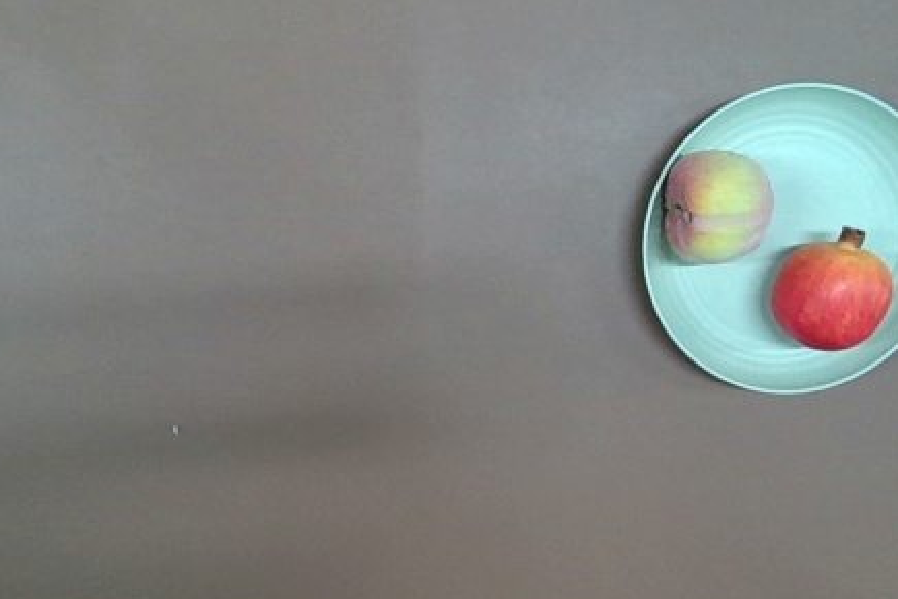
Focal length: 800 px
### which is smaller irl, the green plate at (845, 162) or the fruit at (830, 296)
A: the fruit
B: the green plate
A

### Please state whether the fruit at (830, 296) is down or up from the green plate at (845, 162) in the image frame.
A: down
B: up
A

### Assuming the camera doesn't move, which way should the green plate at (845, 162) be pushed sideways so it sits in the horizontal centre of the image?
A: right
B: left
B

